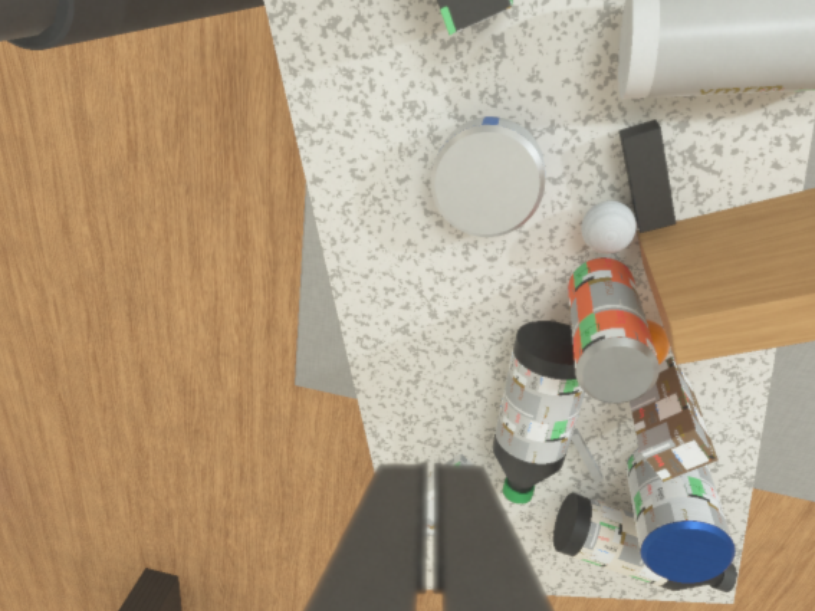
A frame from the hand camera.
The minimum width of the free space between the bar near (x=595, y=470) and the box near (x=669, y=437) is 65 mm.
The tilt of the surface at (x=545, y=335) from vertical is 0°.
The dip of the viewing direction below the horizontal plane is 60°.
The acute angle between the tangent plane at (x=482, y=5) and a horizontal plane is 0°.
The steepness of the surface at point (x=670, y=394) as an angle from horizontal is 90°.
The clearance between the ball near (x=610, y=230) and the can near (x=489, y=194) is 37 mm.
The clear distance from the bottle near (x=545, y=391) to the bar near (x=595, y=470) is 12 mm.
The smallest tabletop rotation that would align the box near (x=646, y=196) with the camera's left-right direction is 70°.
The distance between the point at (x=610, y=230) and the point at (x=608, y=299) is 53 mm.
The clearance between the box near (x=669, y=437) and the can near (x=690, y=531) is 39 mm.
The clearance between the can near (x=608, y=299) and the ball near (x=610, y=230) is 12 mm.
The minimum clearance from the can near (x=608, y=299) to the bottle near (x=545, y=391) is 15 mm.
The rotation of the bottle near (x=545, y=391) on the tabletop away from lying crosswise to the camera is 85°.
